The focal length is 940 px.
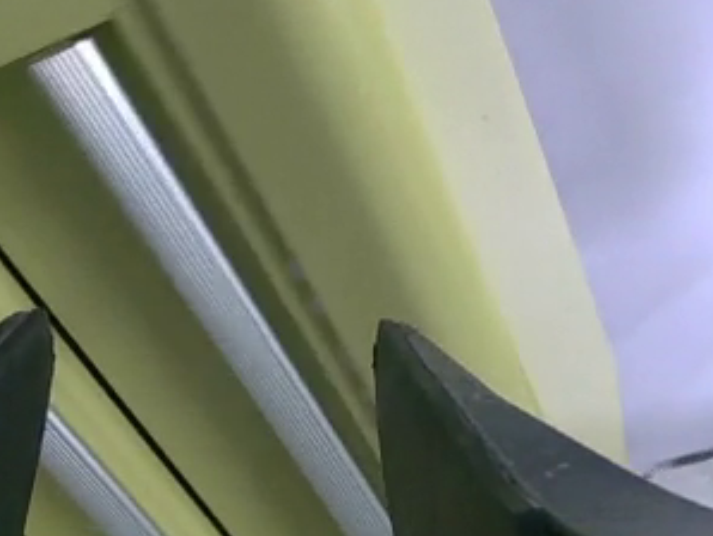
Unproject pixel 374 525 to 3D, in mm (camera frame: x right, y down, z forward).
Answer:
(4, 70, 263)

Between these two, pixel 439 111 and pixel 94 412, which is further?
pixel 94 412

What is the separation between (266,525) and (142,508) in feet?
0.137

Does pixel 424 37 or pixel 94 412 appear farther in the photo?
pixel 94 412

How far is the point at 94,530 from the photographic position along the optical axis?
0.279 metres

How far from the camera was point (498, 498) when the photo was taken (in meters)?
0.082

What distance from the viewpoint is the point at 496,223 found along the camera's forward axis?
0.238 metres

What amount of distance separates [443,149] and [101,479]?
0.122 meters

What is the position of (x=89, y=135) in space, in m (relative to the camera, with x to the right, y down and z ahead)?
(-0.051, -0.026, 0.175)

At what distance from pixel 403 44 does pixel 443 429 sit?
0.104 metres

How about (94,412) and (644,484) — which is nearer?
(644,484)

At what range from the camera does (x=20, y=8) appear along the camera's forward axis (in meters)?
0.159

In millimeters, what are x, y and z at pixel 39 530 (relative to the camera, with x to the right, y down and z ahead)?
(-96, 80, 278)

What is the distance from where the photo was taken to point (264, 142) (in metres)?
0.182

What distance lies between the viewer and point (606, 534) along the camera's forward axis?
0.232 ft

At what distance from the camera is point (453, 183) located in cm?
20.3

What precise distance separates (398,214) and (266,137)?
0.111ft

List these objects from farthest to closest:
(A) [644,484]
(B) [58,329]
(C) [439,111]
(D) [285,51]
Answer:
(B) [58,329] → (C) [439,111] → (D) [285,51] → (A) [644,484]

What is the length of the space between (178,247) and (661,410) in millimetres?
755

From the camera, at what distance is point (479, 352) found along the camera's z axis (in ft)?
0.730

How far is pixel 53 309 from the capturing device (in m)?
0.218

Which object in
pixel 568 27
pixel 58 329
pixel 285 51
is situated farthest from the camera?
pixel 568 27

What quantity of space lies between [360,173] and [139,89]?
48mm
